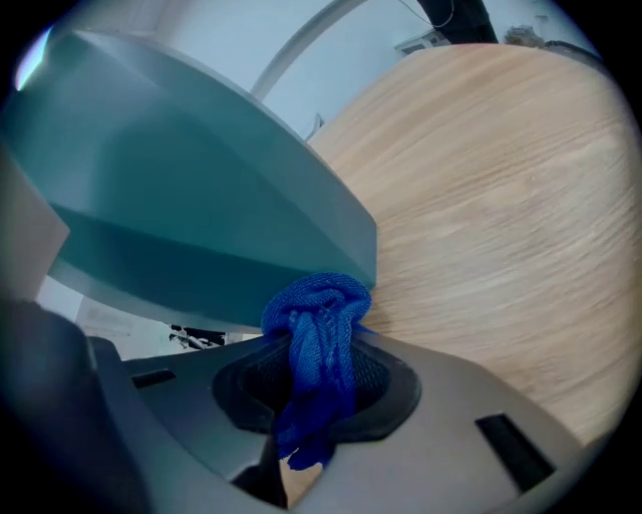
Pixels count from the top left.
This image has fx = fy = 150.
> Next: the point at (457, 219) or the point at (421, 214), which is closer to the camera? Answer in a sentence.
Of the point at (457, 219) and the point at (421, 214), nearest the camera position is the point at (457, 219).
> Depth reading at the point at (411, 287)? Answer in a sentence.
Looking through the camera, the point at (411, 287) is about 10.5 cm away.
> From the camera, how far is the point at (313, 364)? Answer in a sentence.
Measured from the camera, the point at (313, 364) is 7.1 cm away.
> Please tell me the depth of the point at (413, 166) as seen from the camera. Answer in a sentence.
The point at (413, 166) lies at roughly 13.8 cm from the camera.
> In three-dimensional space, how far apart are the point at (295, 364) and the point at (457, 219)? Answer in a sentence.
The segment joining the point at (295, 364) and the point at (457, 219) has a length of 15.2 cm.
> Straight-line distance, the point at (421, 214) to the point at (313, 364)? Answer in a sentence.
The direct distance between the point at (421, 214) and the point at (313, 364) works out to 14.1 cm.
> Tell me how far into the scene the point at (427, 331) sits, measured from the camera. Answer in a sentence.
The camera sees the point at (427, 331) at a depth of 8.5 cm.
